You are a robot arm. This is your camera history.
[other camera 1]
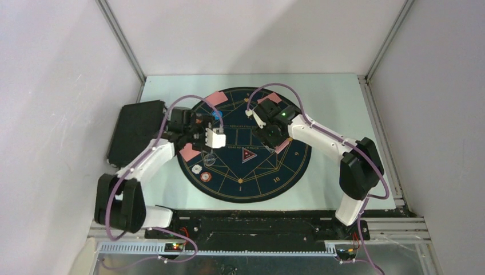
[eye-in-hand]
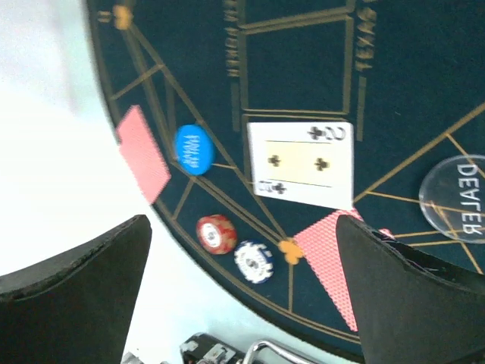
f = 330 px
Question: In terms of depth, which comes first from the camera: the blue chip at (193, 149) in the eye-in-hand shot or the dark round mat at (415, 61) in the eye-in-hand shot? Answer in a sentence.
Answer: Comparing the blue chip at (193, 149) in the eye-in-hand shot with the dark round mat at (415, 61) in the eye-in-hand shot, the nearer to the camera is the dark round mat.

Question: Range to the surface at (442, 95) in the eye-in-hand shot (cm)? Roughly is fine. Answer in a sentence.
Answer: The scene depth at the surface at (442, 95) in the eye-in-hand shot is 18 centimetres.

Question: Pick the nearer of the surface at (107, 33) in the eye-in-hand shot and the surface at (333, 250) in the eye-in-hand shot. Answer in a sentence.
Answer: Out of the surface at (107, 33) in the eye-in-hand shot and the surface at (333, 250) in the eye-in-hand shot, closest to the camera is the surface at (333, 250) in the eye-in-hand shot.

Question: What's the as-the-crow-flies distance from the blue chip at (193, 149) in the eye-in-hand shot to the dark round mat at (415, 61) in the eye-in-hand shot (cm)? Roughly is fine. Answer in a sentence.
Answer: Between the blue chip at (193, 149) in the eye-in-hand shot and the dark round mat at (415, 61) in the eye-in-hand shot, the distance is 20 centimetres.

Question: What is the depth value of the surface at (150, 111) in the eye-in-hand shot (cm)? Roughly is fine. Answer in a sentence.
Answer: Seen from the camera, the surface at (150, 111) in the eye-in-hand shot lies at a depth of 36 centimetres.

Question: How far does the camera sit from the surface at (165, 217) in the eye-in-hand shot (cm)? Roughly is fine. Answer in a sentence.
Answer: Looking through the camera, the surface at (165, 217) in the eye-in-hand shot is about 39 centimetres away.

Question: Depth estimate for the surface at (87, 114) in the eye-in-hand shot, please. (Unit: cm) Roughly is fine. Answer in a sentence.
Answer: The camera is separated from the surface at (87, 114) in the eye-in-hand shot by 47 centimetres.

